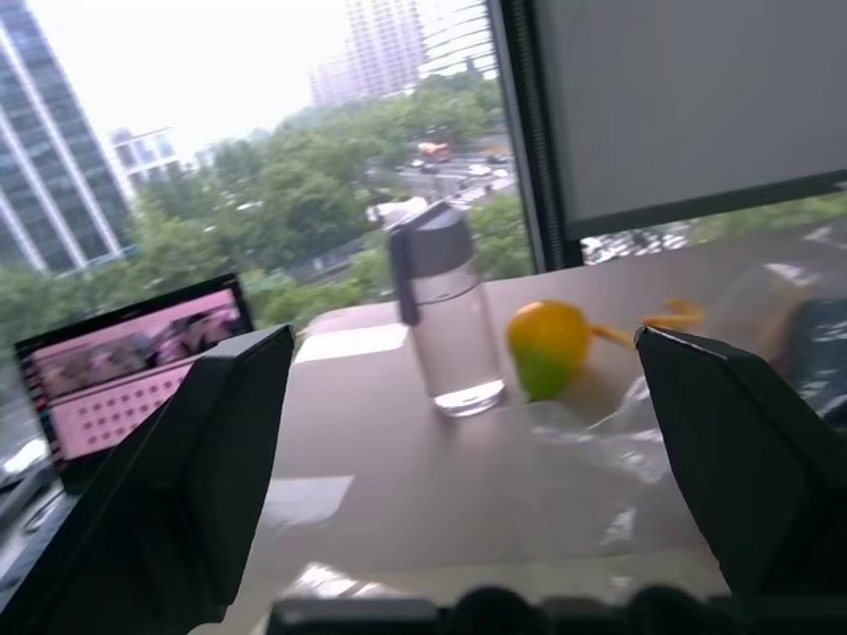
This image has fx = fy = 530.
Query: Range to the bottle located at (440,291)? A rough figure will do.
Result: 39 centimeters.
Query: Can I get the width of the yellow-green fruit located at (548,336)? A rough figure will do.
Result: 6 centimeters.
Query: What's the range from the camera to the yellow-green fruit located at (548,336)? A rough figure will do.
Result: 41 centimeters.
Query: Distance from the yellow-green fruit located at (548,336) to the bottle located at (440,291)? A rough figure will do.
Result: 9 centimeters.
